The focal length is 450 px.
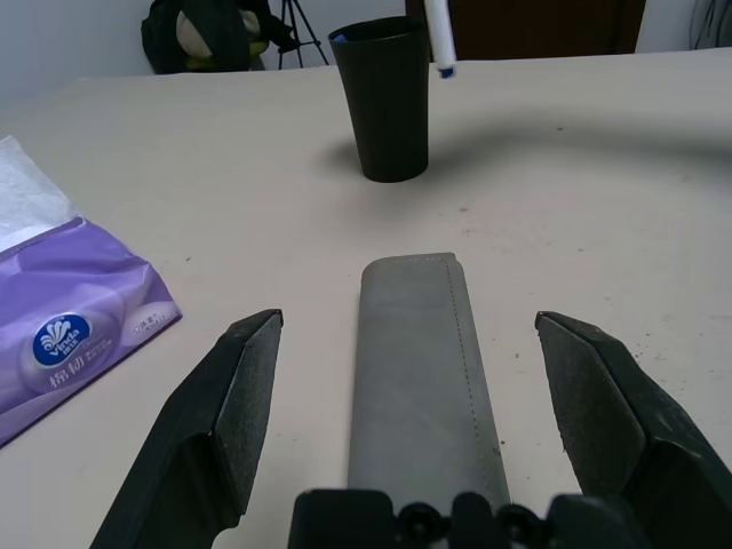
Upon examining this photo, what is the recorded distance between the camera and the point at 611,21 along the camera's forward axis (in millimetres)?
1849

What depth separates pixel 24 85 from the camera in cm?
129.0

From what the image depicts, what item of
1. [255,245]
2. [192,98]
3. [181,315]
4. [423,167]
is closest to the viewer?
[181,315]

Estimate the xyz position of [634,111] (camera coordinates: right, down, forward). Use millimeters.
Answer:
(258, -162, 428)

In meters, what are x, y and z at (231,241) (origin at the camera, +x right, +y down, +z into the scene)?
(-0.105, -0.029, 0.349)

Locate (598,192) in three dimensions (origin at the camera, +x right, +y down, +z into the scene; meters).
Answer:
(0.170, -0.063, 0.327)

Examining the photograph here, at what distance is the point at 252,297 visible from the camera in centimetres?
29.0

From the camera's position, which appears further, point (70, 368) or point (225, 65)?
point (225, 65)

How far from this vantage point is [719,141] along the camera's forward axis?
35.9cm

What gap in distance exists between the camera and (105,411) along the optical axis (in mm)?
233

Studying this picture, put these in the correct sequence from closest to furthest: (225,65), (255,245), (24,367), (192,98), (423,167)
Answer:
(24,367) < (255,245) < (423,167) < (192,98) < (225,65)

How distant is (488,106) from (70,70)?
1.48 meters

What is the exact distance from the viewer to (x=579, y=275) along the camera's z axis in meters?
0.26

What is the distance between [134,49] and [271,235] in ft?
5.46

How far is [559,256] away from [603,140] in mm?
182

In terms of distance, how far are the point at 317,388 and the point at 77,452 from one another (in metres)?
0.12

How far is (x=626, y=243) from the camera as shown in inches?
10.93

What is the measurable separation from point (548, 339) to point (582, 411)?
0.075ft

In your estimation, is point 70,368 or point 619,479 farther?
point 70,368

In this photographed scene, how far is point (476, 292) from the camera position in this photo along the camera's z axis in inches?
10.36

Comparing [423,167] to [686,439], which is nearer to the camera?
[686,439]

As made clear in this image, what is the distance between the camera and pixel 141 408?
231 mm

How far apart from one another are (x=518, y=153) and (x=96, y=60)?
161.9cm
